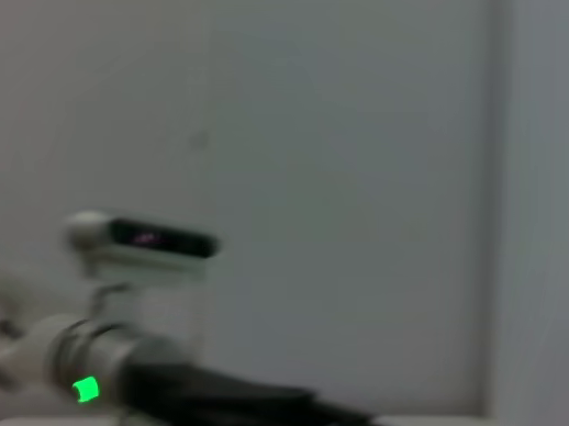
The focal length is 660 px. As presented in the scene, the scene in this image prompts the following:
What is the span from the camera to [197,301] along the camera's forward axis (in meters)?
0.75

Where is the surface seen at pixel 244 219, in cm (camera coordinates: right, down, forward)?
(-4.5, 0.7, 74.6)

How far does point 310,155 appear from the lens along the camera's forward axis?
2.468ft

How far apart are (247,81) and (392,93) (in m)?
0.17

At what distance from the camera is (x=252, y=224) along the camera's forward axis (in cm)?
74.8

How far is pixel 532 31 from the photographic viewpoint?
72.3cm

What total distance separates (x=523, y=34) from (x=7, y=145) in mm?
563

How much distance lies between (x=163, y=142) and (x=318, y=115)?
0.570 feet

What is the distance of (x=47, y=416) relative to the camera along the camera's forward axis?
0.74m

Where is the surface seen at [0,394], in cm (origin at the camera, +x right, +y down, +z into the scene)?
(-30.6, 19.7, 72.6)

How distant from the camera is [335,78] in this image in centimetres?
74.8

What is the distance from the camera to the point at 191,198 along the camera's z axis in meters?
0.73

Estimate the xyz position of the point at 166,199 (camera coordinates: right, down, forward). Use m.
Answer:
(-0.129, -0.015, 0.726)

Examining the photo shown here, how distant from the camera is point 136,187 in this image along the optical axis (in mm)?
719

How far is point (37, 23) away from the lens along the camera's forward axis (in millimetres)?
682

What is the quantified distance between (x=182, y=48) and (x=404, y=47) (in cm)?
25.0

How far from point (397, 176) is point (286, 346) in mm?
238

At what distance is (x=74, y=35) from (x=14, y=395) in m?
0.39
